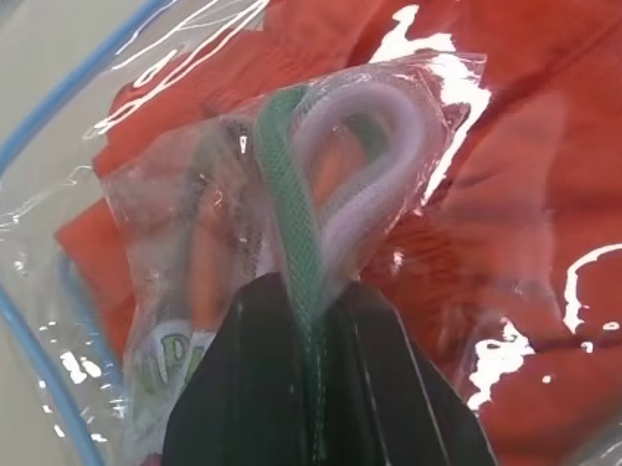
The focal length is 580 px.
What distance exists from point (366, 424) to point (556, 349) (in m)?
0.05

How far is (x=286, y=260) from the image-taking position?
0.09 meters

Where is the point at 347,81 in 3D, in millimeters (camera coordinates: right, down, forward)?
(6, -26, 103)

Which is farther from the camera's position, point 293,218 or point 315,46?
point 315,46

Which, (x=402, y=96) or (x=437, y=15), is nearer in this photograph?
(x=402, y=96)

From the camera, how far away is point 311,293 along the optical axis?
0.265ft

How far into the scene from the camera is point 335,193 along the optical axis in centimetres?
9.5

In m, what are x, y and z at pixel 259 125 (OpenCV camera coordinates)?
(-0.009, -0.017, 0.095)

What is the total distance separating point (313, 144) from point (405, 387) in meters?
0.04

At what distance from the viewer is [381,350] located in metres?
0.07

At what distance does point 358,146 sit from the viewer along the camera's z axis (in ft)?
0.33

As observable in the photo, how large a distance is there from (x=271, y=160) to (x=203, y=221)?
38mm

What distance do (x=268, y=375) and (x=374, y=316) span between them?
17 millimetres

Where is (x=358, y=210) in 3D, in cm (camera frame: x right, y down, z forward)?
(0.7, -0.3, 9.4)

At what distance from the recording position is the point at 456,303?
0.366ft

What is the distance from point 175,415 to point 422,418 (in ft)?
0.09

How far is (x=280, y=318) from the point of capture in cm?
7.3

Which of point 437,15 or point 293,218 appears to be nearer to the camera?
point 293,218

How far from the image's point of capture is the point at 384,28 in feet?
0.50

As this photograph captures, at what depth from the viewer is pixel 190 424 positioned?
62 millimetres

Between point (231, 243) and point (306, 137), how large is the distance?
0.03 meters
